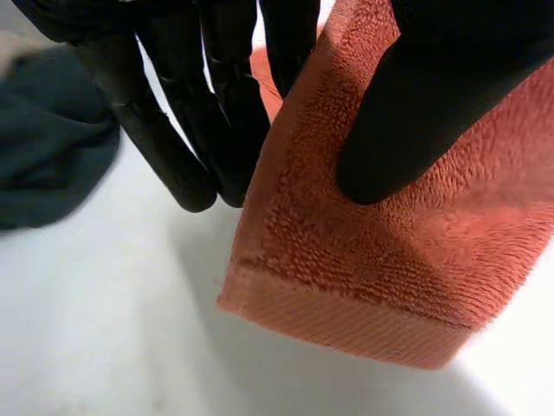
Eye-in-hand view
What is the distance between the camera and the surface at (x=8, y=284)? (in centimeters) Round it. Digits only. 22
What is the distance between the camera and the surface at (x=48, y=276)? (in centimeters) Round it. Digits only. 22
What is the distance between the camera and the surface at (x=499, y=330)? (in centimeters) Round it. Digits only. 13
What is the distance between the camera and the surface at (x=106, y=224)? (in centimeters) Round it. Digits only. 23
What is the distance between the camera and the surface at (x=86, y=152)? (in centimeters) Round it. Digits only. 28
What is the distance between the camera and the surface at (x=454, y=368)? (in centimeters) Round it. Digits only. 13
